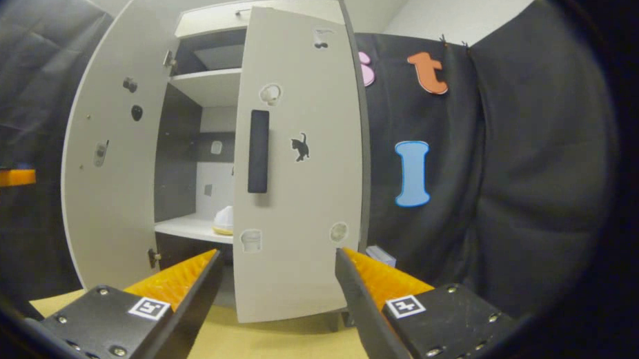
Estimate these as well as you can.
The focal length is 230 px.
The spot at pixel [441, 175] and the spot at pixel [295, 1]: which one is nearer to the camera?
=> The spot at pixel [295, 1].
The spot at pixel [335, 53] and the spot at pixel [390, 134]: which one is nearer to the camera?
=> The spot at pixel [335, 53].
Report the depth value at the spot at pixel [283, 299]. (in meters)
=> 0.362 m.
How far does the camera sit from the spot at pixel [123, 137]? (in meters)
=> 0.299 m.
